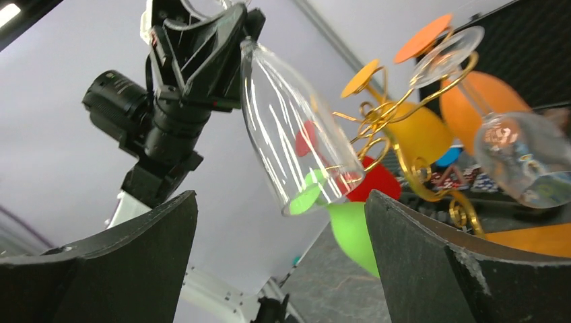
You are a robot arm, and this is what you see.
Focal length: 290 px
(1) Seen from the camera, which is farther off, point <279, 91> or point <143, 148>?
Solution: point <143, 148>
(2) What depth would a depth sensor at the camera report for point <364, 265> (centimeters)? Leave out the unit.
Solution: 36.8
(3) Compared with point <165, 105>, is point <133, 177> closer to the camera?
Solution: No.
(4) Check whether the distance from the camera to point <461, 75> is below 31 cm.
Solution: Yes.
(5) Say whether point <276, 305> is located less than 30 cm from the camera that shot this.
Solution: No.
